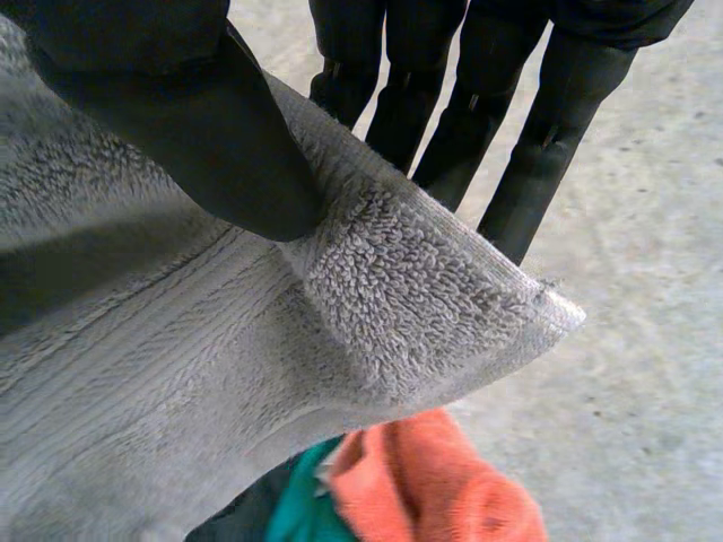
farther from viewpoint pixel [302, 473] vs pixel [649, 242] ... pixel [649, 242]
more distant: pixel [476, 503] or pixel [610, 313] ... pixel [610, 313]
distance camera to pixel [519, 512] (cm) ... 21.0
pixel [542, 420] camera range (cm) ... 62.0
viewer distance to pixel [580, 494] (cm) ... 62.5
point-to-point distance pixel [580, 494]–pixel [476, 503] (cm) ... 53.0
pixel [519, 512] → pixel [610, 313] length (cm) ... 42.7
